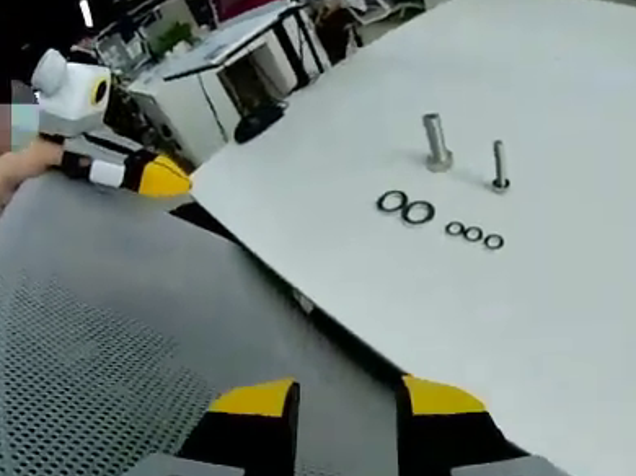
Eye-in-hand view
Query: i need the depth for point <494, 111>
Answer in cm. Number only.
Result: 41.2
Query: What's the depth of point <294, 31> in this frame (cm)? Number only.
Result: 198.0
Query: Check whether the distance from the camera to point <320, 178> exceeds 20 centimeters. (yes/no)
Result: Yes.
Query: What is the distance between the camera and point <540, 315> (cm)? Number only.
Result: 22.5
